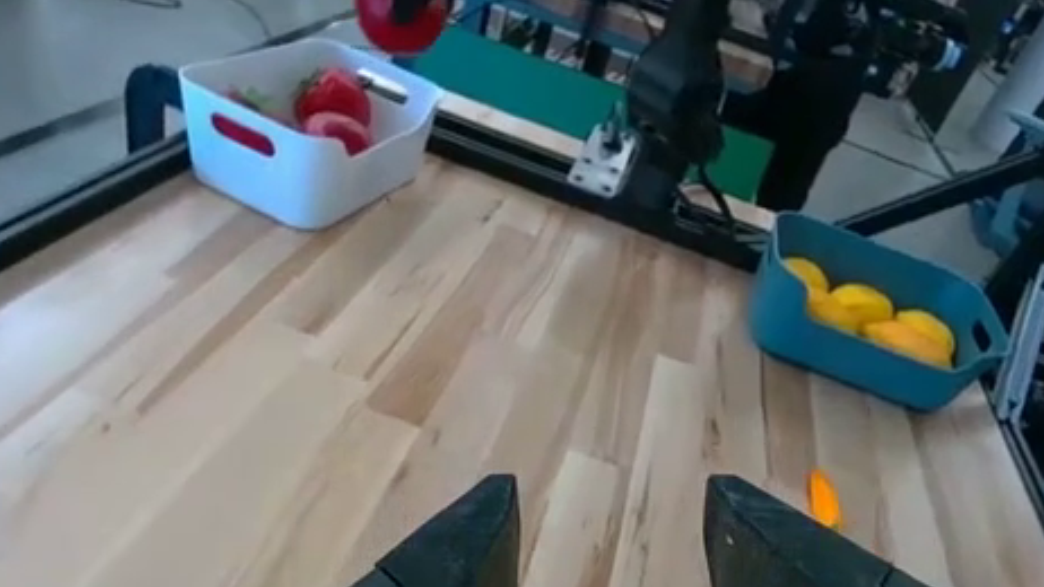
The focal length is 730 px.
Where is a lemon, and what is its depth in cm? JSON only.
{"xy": [868, 303], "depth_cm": 63.2}
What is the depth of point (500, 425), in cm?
46.4
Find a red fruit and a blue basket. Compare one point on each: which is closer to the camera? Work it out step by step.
Red fruit: at (401, 39), depth: about 52.7 cm
Blue basket: at (927, 287), depth: about 68.2 cm
Compare the depths: 52.7 < 68.2
Answer: red fruit
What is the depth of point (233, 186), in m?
0.57
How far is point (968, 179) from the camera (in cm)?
65.8
